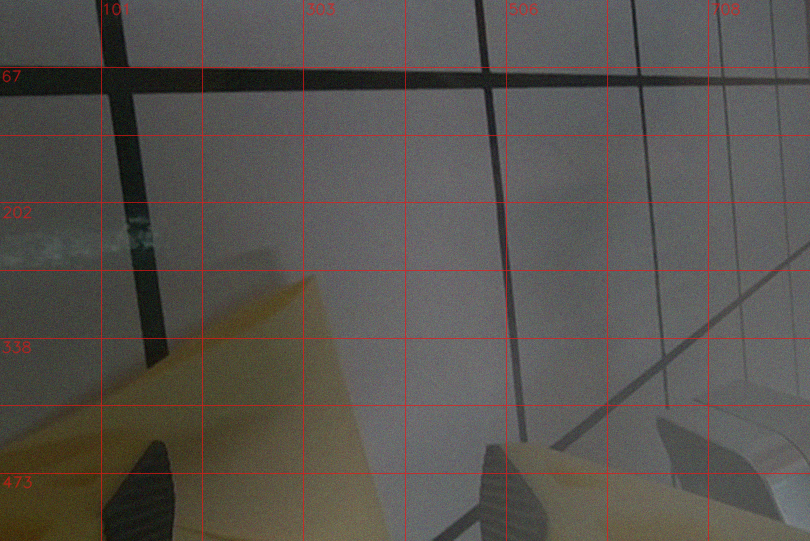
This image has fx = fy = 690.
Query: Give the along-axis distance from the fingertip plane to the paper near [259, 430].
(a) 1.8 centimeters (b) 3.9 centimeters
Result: a
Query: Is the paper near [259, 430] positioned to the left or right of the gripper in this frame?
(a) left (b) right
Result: a
